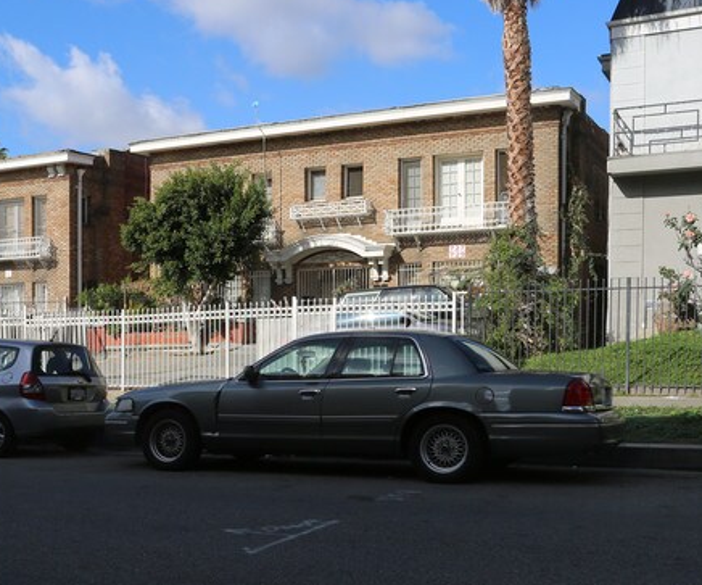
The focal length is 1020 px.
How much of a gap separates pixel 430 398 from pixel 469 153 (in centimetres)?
1893

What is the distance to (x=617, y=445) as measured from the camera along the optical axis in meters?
9.91

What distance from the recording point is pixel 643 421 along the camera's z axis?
12456mm

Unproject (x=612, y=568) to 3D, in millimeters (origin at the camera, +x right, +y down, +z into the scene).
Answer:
(1544, 1628, 6195)

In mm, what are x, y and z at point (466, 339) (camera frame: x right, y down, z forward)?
(1142, 463, 10259)

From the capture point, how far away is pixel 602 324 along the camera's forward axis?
19.4m

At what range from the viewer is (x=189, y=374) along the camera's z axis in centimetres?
1786

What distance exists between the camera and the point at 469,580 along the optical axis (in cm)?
588

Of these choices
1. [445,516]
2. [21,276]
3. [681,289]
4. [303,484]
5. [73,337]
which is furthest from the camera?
[21,276]

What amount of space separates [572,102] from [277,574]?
21652mm

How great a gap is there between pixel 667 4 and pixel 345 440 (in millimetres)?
14908

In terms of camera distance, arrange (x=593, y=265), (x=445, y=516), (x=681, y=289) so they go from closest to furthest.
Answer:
(x=445, y=516) < (x=681, y=289) < (x=593, y=265)

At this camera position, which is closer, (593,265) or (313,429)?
(313,429)

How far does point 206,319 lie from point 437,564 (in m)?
11.8

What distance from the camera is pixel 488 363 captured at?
10019 mm

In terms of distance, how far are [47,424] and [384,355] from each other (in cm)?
452

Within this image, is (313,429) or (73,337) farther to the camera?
(73,337)

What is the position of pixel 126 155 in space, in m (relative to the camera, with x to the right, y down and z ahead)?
(-8.14, -4.96, 36.45)

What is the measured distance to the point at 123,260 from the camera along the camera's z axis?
3592cm

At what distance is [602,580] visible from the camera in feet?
19.4

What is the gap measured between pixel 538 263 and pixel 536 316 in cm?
147

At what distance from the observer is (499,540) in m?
6.95
